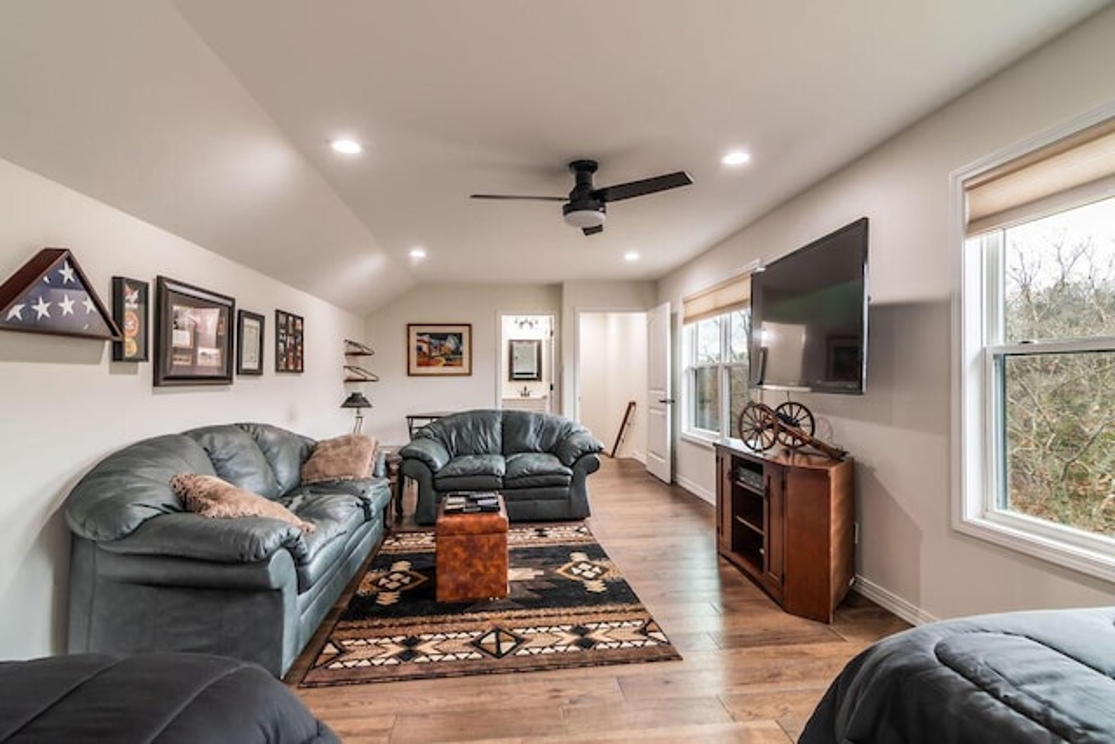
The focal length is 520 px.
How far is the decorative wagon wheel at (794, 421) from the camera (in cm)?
331.2
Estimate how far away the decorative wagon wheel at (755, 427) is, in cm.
313.3
